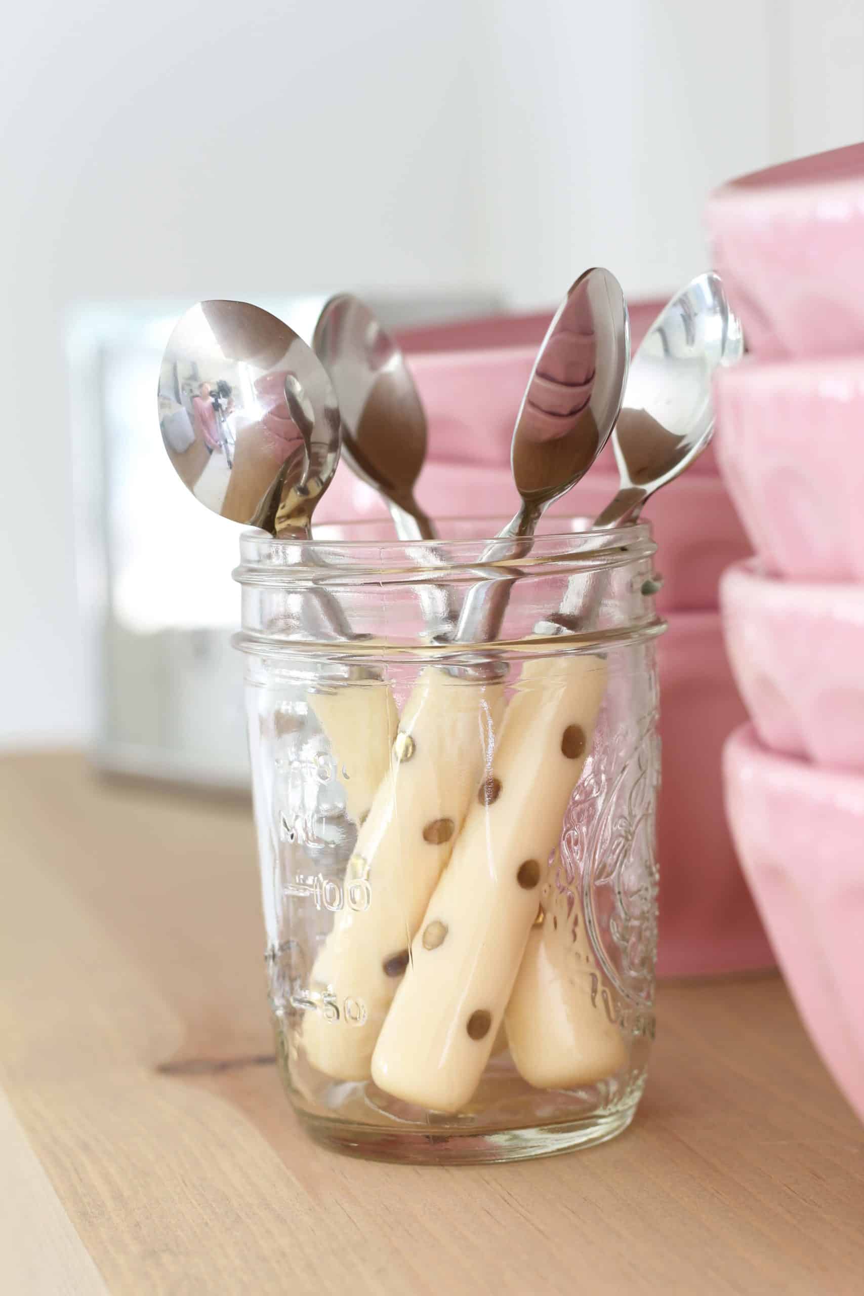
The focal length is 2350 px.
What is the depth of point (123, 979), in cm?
49.8
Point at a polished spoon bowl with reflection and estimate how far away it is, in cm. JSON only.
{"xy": [557, 427], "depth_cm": 38.0}
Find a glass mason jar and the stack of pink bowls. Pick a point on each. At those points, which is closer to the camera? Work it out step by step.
Glass mason jar: at (454, 835), depth ≈ 37.7 cm
Stack of pink bowls: at (689, 603), depth ≈ 45.5 cm
Comparison: 37.7 < 45.5
Answer: glass mason jar
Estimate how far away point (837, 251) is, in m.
0.303
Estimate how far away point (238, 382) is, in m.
0.387
